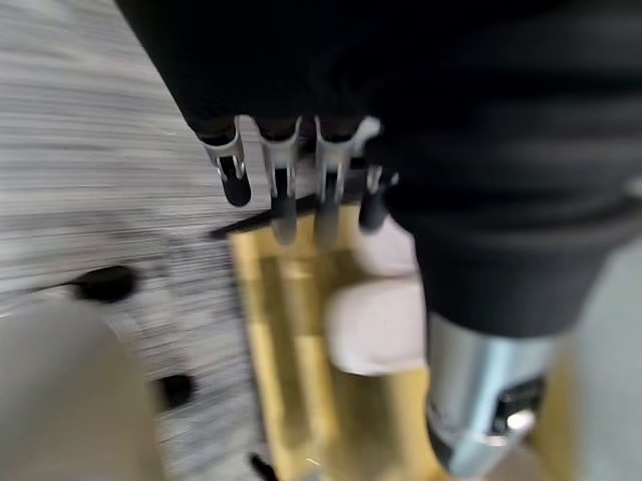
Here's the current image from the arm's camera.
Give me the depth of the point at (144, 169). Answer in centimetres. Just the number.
57.6
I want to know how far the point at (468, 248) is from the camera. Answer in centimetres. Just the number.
6.6
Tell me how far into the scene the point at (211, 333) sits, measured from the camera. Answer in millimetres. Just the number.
646
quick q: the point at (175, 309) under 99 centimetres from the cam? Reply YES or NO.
YES
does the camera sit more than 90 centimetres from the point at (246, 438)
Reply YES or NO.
NO
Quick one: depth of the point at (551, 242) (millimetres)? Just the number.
61
